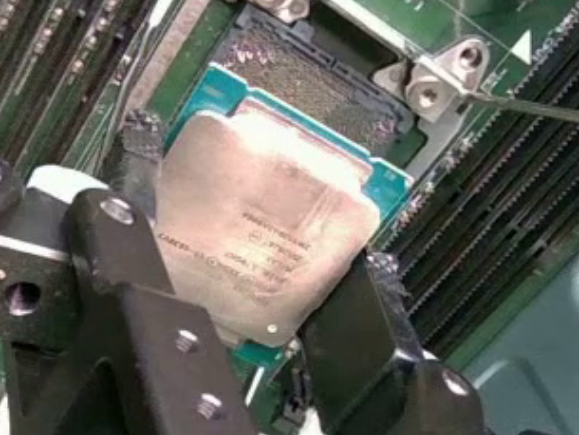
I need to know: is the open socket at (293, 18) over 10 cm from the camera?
Yes
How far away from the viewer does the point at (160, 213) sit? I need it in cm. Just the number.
13.8
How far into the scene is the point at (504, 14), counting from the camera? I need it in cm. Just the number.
19.0
